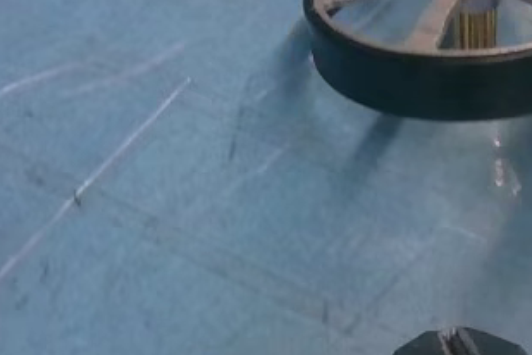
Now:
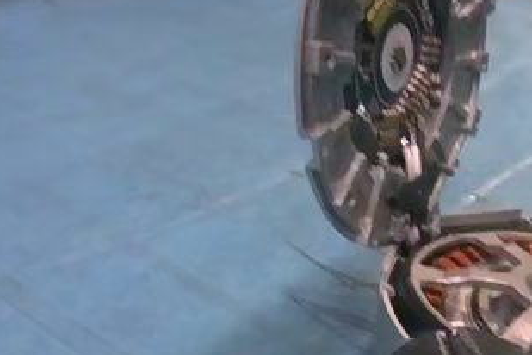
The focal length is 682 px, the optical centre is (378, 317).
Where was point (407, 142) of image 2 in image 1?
out of view
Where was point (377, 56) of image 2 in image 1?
out of view
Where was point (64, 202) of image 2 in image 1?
out of view
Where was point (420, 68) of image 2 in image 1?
out of view
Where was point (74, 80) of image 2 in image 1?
out of view
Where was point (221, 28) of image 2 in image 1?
out of view
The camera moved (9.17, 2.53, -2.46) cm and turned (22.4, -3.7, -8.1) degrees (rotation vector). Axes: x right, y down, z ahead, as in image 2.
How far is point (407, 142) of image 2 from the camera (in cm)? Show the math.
In image 1: out of view, so can't triangulate
Depth by eye ≈ 18.0 cm
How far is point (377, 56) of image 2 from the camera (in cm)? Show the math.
In image 1: out of view, so can't triangulate
Depth by eye ≈ 15.9 cm
